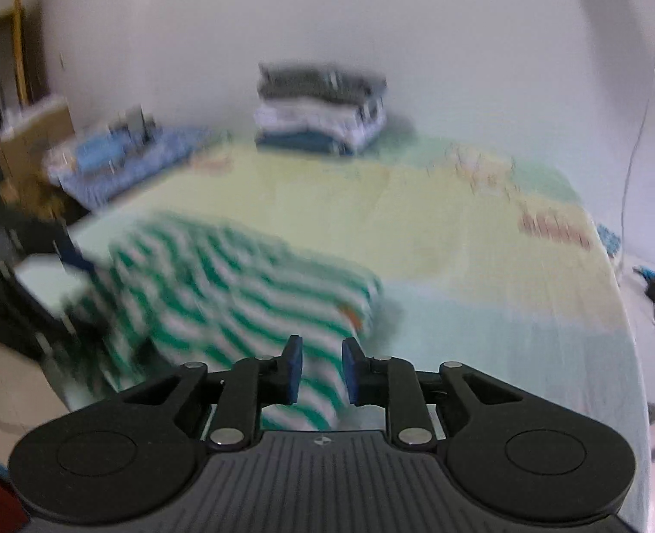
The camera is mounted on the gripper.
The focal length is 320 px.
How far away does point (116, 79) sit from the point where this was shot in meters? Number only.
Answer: 0.976
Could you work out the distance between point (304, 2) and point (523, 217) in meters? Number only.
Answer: 0.702
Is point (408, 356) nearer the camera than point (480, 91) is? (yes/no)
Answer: Yes
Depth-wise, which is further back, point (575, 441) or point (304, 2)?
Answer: point (304, 2)
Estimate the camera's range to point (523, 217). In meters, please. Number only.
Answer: 0.411
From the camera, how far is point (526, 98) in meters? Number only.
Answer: 0.544
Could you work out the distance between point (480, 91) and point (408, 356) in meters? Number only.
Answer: 0.645
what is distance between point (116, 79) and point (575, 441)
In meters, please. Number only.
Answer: 1.563
